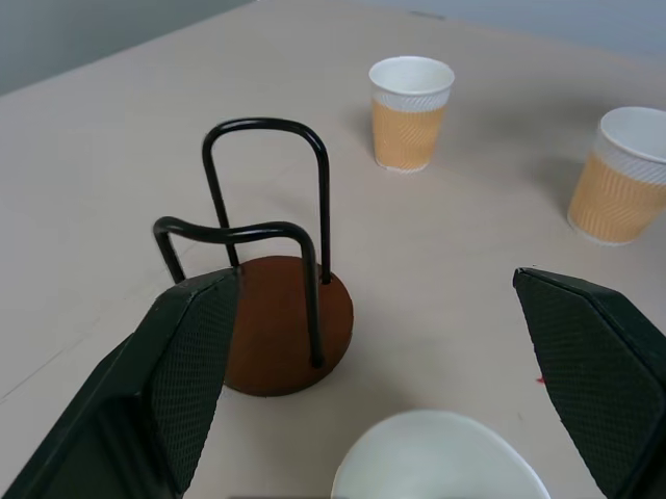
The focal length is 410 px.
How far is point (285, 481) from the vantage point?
20.6 cm

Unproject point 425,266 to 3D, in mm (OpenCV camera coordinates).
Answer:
(67, 11, 303)

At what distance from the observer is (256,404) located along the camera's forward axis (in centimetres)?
23.4

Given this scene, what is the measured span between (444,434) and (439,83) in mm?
291

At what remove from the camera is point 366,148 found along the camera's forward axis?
40.9 cm

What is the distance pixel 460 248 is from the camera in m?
0.315

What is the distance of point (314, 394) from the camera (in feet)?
0.778

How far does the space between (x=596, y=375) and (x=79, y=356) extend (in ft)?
0.936

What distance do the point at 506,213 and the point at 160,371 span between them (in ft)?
1.090

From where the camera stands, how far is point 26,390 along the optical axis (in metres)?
0.246

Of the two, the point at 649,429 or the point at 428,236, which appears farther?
the point at 428,236

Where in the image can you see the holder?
(279, 333)

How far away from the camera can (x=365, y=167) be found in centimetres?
38.9

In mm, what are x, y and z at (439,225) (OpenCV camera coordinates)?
(86, -21, 335)

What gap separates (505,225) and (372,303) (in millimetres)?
138

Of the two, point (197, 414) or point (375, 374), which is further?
point (375, 374)

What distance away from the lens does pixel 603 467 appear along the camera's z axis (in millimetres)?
71

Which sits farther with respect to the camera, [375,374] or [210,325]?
[375,374]
